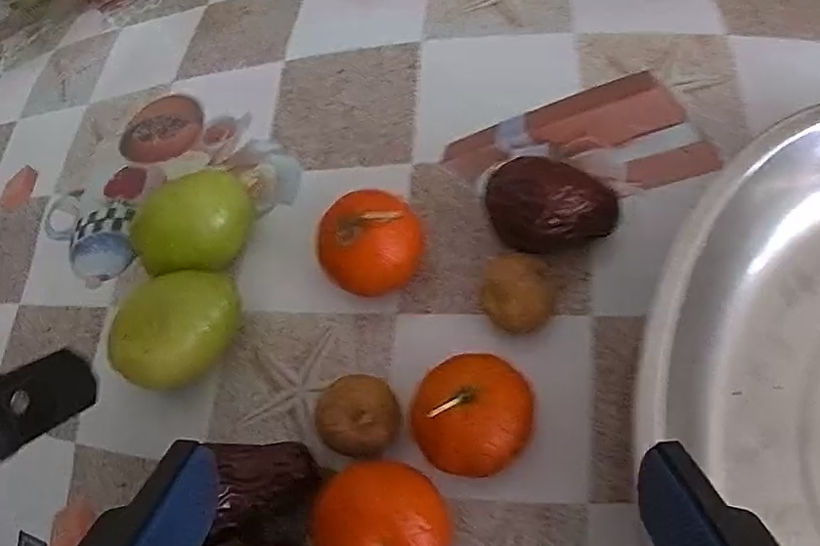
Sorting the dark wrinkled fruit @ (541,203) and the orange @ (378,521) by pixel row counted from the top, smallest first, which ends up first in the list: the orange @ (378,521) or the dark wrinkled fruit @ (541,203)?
the dark wrinkled fruit

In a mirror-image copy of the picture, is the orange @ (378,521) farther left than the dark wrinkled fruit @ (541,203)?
no

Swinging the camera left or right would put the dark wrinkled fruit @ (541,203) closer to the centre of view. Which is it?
right

